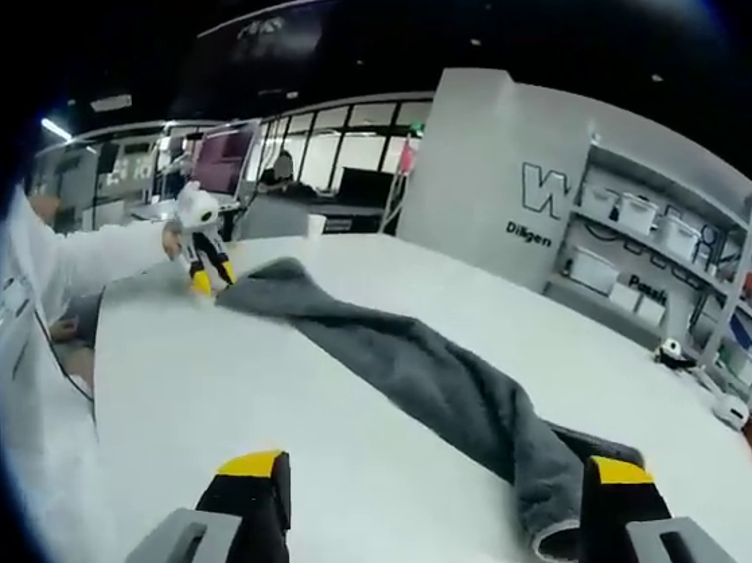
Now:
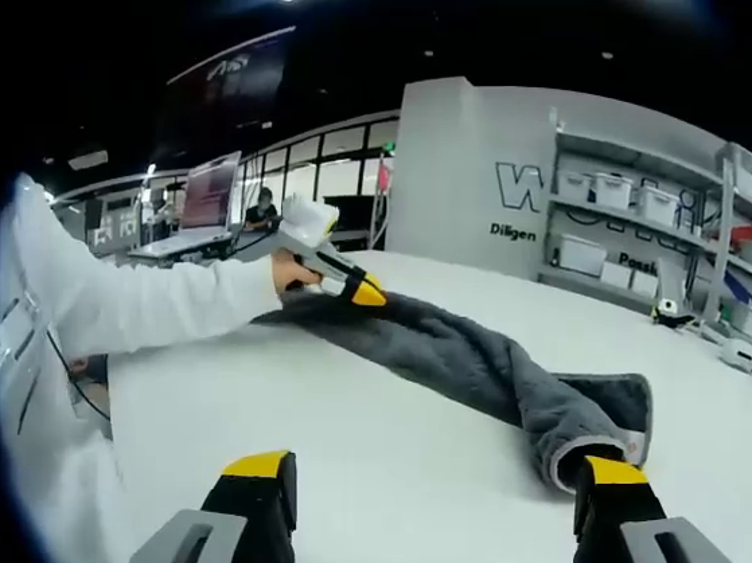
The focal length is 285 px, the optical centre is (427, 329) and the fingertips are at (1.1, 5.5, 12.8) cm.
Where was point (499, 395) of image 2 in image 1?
[496, 446]
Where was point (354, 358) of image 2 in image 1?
[350, 375]
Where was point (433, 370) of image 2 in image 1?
[432, 406]
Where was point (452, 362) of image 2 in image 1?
[453, 400]
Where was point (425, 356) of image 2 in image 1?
[426, 391]
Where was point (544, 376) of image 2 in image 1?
[544, 436]
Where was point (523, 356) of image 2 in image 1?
[528, 410]
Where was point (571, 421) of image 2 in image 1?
[561, 500]
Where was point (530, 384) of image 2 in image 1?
[530, 447]
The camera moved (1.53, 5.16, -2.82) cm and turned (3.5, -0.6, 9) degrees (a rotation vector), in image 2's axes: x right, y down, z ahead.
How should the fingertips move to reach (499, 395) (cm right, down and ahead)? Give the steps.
Same point in image 1: (496, 446)
Lens distortion: too large to triangulate
Depth by eye ~ 29.1 cm
Right of the camera ~ 7.6 cm
Down from the camera ~ 7.0 cm
From the fingertips = (right, down, depth) - fingertips = (7.6, 7.0, 29.1) - (1.1, 5.5, 12.8) = (6.5, 1.5, 16.3) cm
Between the fingers? no
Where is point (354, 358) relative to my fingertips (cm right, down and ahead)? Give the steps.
Same point in image 1: (350, 375)
Lens distortion: small
Without the rotation = (350, 375) rotated by (-3.5, 0.6, -9) degrees = (362, 404)
Shift in y = 404 - 358 = 46 px
Pixels from centre = 404 - 329 = 75 px
Depth = (focal length * move down - pixels from centre * move ahead) / shift = (285 * 5.16 - 75 * (-2.82)) / 46 = (1470.6 - (-211.5)) / 46 = 1682.1 / 46 = 36.6 cm
Right of the camera ~ -9.6 cm
Down from the camera ~ 3.7 cm
From the fingertips = (right, down, depth) - fingertips = (-9.6, 3.7, 36.6) - (1.1, 5.5, 12.8) = (-10.7, -1.8, 23.8) cm
Between the fingers? no
